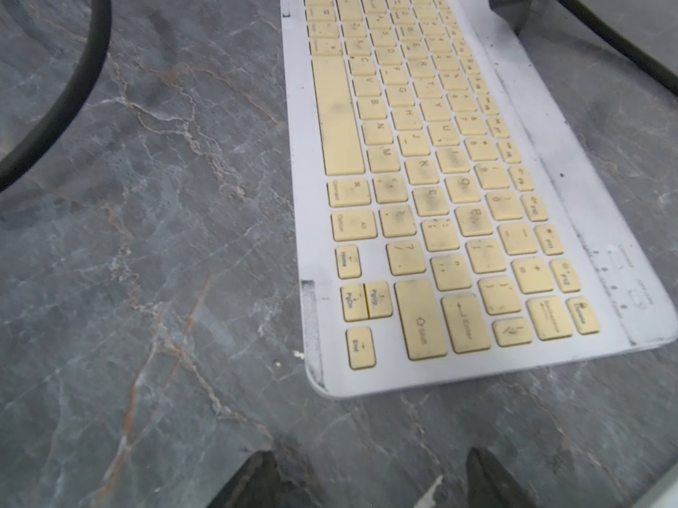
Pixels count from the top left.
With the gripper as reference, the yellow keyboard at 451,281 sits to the right.
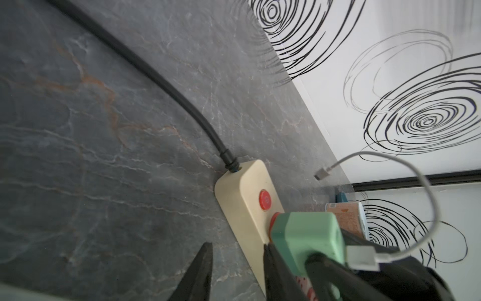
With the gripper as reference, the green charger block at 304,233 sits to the right.
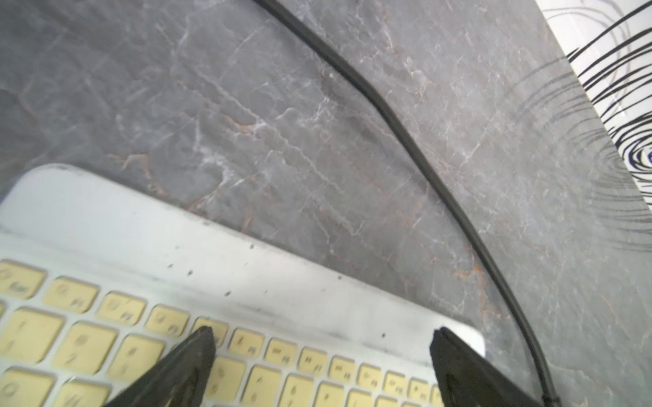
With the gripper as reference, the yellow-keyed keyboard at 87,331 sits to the left.
